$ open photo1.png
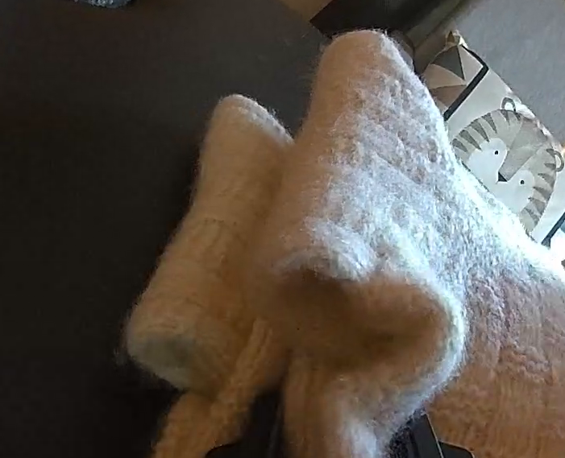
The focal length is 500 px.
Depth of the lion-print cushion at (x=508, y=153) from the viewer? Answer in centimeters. 86.7 centimeters.
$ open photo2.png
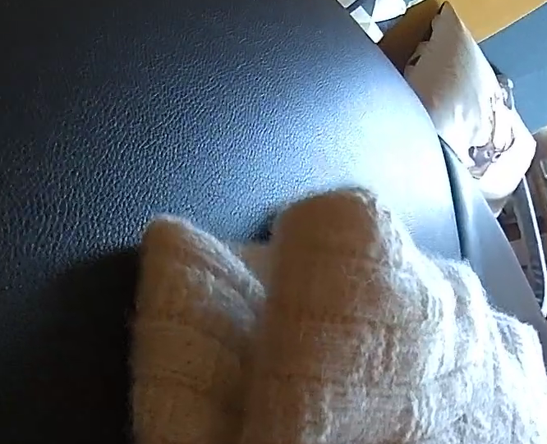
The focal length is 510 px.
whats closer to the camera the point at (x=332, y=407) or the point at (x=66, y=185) The point at (x=332, y=407).
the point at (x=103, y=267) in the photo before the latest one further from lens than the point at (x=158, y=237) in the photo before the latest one No.
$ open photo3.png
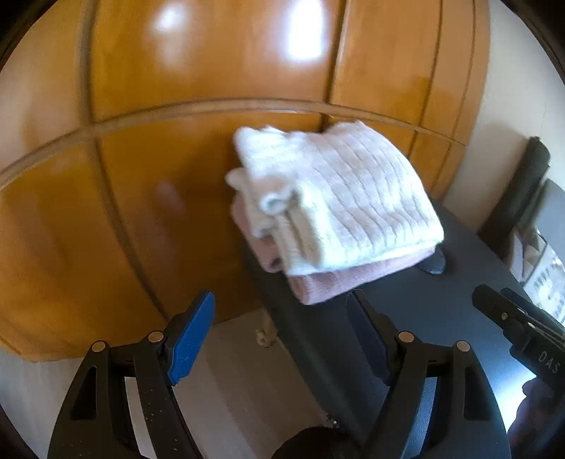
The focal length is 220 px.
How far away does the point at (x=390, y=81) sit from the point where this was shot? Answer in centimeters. 35.4 centimeters.
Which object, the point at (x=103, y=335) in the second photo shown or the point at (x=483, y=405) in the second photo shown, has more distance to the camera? The point at (x=483, y=405) in the second photo shown.
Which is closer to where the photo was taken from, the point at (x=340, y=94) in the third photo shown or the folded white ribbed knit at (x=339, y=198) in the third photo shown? The folded white ribbed knit at (x=339, y=198) in the third photo shown.
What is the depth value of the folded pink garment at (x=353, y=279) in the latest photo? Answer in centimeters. 21.7 centimeters.
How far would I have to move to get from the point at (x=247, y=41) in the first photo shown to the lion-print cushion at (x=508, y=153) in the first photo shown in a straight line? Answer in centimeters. 69.5 centimeters.
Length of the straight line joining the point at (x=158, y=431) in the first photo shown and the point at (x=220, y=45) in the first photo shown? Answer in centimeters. 25.5 centimeters.
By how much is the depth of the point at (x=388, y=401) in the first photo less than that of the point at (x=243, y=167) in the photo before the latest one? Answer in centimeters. 10.6 centimeters.
